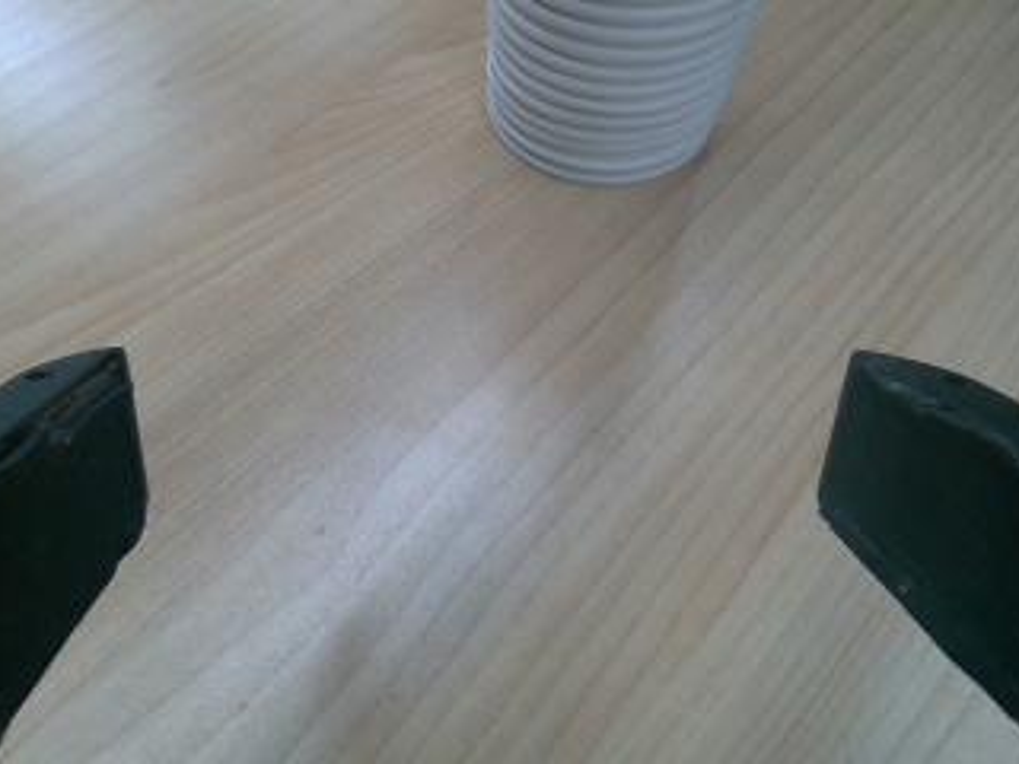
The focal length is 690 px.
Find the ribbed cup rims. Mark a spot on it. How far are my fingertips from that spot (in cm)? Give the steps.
Where the fingertips would meet: at (501, 394), depth ≈ 11.2 cm
Ribbed cup rims: at (616, 84), depth ≈ 17.6 cm
Forward = object depth - fingertip depth = 17.6 - 11.2 = 6.4 cm
Right of the fingertips ≈ 3.5 cm
Down from the fingertips ≈ -7.8 cm
Straight-line distance = √(forward² + right² + down²) = √(6.4² + 3.5² + (-7.8)²) = 10.7 cm
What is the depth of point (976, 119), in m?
0.21
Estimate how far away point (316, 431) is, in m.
0.17
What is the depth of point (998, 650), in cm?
6.8
